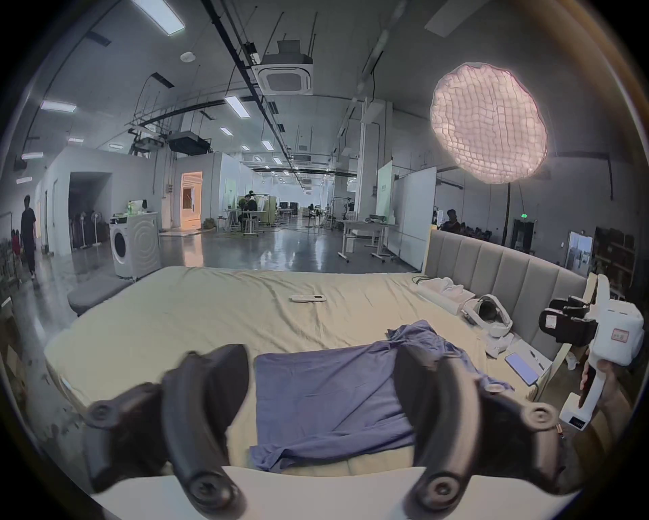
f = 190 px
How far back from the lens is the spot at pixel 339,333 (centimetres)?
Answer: Maybe 63.1 cm.
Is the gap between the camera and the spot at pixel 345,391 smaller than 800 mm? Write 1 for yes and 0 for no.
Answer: 1
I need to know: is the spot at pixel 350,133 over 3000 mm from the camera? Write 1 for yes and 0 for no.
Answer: 1
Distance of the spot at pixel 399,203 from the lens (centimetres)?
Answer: Roughly 392.8 cm from the viewpoint.
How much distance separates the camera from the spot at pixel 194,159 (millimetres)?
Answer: It's 5555 mm away.
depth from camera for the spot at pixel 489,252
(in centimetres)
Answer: It's about 73.7 cm away.
